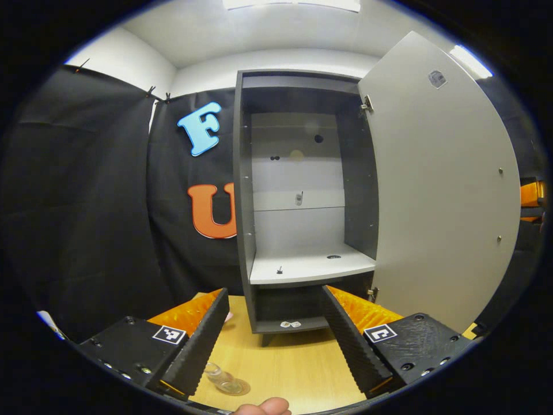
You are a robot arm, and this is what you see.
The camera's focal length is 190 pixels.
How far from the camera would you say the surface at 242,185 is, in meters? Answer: 0.380 m
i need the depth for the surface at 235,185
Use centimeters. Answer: 35.1 cm
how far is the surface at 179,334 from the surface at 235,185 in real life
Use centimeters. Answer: 31.6 cm
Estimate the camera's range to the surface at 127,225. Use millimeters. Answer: 640 mm
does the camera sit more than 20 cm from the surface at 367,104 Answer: yep
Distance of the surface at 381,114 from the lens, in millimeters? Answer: 319 mm
